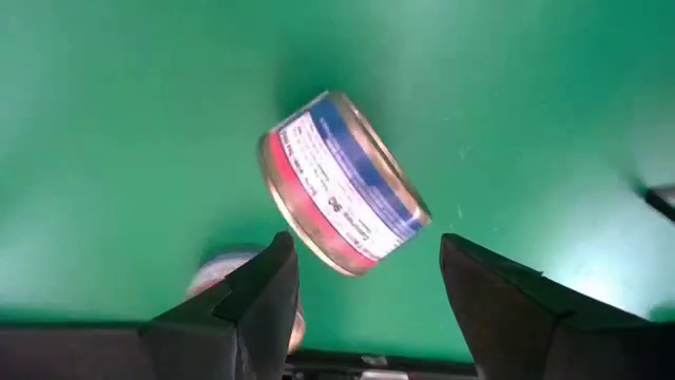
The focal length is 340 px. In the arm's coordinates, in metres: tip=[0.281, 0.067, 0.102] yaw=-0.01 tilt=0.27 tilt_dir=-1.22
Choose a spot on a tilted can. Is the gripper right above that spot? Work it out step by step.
Tilted can: at (343, 182)
Spot straight below the gripper: (366, 217)
Offset right in the image ≈ -0.008 m
Offset up in the image ≈ 0.012 m
Image right, in the arm's axes = (cos(yaw), sin(yaw)) = (cos(-0.01), sin(-0.01)) = (1.000, -0.010)
Image up, in the arm's axes = (-sin(yaw), cos(yaw)) = (0.010, 1.000)
Move = offset right · image right + offset up · image up = -0.008 · (1.000, -0.010) + 0.012 · (0.010, 1.000) = (-0.008, 0.012) m
New position = tip + move = (0.281, 0.067) + (-0.008, 0.012) = (0.273, 0.079) m
Distance to move = √((-0.008)² + 0.012²) = 0.014 m
Lined up (within 0.02 m)? 0.014 < 0.02, so yes
